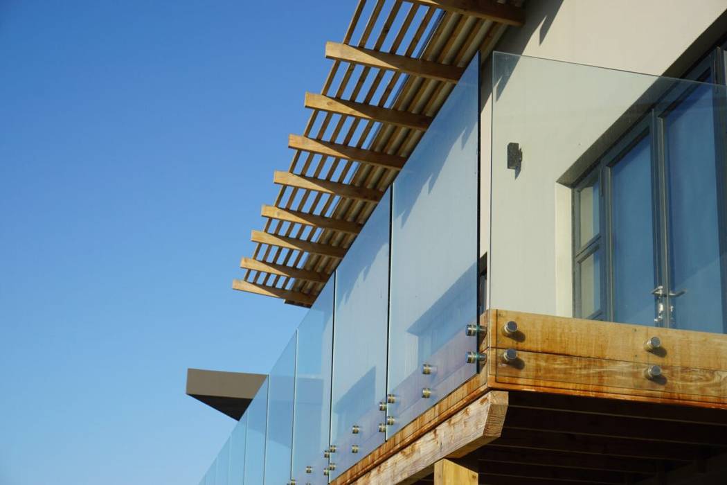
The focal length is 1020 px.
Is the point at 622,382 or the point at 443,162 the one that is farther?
the point at 443,162

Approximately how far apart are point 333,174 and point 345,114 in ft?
5.54

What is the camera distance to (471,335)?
396cm

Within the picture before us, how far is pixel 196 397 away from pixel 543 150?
16548 millimetres

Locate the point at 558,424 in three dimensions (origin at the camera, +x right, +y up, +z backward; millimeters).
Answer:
(862, -804, -4488)

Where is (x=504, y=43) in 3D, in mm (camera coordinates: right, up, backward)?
(1283, 1806, -9242)

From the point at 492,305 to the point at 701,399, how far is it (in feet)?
2.93

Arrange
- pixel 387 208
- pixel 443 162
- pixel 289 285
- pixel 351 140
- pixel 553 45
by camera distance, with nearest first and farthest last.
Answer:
pixel 443 162, pixel 387 208, pixel 553 45, pixel 351 140, pixel 289 285

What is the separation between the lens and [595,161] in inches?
177

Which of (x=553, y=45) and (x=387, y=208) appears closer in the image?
(x=387, y=208)

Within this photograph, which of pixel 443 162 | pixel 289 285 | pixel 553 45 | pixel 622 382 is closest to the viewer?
pixel 622 382

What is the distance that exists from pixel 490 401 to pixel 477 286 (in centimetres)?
47

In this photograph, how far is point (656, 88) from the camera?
4520 millimetres

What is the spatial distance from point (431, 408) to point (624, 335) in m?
0.99

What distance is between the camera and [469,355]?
3.92 metres

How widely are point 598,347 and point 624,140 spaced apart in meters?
1.14

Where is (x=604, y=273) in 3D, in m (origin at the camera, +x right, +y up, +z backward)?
(1.03, -0.13, -4.32)

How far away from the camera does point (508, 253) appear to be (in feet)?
13.1

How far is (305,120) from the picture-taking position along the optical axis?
10.2 meters

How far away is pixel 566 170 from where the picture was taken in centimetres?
444

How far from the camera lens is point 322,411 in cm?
681

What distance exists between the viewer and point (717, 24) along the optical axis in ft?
18.6

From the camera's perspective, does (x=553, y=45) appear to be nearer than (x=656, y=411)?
No
